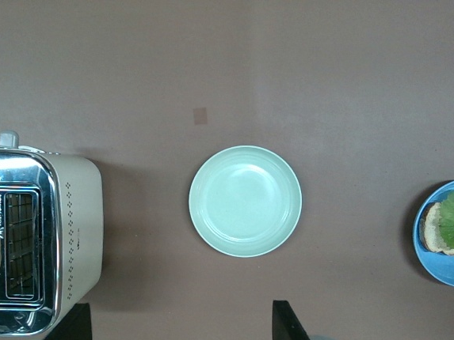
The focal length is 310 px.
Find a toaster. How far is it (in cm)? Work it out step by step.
Location: (43, 195)
Edges: (24, 146), (24, 334)
Apparent size = 334 - 146 = 188 px
Physical size ≈ 24.8 cm
Distance from the camera = focal length × physical size / apparent size = 310 × 24.8 / 188 = 40.9 cm
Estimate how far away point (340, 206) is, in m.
0.56
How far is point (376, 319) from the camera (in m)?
0.57
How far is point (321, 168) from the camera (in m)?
0.56
